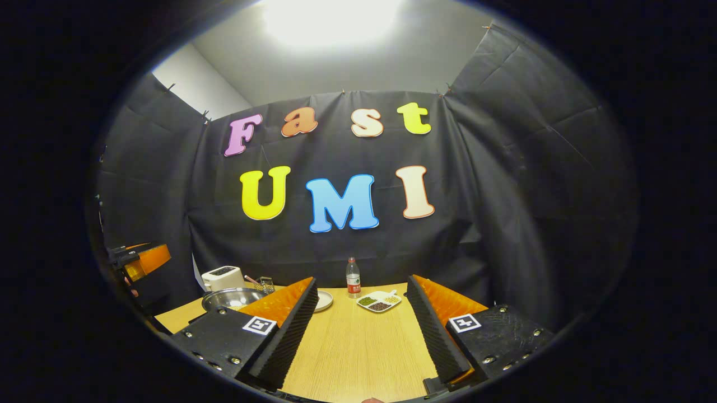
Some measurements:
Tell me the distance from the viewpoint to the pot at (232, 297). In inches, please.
I'd say 19.1 in.
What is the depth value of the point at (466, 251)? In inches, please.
Around 30.8 in.
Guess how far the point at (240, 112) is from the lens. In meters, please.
The camera is 0.971 m from the point at (240, 112).
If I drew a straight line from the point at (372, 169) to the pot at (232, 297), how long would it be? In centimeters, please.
Straight line: 94.6 cm.
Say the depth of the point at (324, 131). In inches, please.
Maybe 37.6 in.
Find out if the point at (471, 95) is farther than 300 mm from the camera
Yes
